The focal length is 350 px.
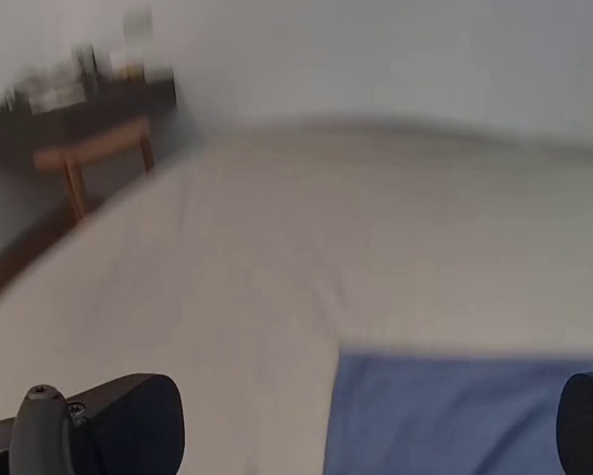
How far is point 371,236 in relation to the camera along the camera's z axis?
0.654 meters

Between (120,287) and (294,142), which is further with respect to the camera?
(294,142)

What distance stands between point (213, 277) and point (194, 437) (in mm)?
288

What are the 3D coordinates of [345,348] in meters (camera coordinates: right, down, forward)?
(0.059, 0.144, 0.440)

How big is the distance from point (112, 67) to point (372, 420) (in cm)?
154.6

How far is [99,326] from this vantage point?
1.662ft

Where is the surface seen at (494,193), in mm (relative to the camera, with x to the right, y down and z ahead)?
(474, -103, 750)

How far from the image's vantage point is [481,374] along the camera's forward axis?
0.367m

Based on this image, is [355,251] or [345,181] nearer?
[355,251]

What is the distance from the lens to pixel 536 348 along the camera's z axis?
1.239 feet

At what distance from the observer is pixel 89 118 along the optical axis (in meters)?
1.038

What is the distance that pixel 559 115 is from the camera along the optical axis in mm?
1042

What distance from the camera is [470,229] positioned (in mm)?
634

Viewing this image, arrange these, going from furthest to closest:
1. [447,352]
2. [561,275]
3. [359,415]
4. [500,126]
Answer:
[500,126]
[561,275]
[447,352]
[359,415]

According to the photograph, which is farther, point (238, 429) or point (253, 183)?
point (253, 183)

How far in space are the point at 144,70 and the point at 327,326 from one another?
134.6cm

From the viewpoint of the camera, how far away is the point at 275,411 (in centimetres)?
37.4

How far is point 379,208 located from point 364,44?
0.763m

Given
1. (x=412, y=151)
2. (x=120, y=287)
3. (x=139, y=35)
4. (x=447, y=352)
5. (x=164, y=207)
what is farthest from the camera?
(x=139, y=35)

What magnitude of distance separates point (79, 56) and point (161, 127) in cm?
58.0

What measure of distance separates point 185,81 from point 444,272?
4.485ft

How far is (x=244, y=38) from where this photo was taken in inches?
49.47

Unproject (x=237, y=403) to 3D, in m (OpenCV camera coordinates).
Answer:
(-0.075, 0.194, 0.387)
